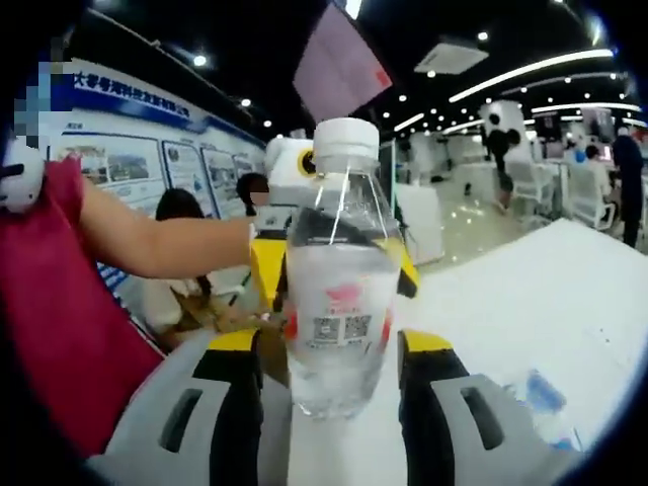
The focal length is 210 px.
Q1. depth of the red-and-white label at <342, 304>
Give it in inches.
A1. The red-and-white label at <342, 304> sits about 3.2 in away.

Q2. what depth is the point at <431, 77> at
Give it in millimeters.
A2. 2799 mm.

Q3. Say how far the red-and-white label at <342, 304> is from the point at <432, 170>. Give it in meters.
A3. Close to 5.511 m.

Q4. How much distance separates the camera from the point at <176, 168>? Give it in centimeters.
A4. Its depth is about 168.5 cm.

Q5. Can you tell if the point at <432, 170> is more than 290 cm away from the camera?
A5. yes

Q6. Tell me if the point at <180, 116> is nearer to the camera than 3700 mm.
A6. yes

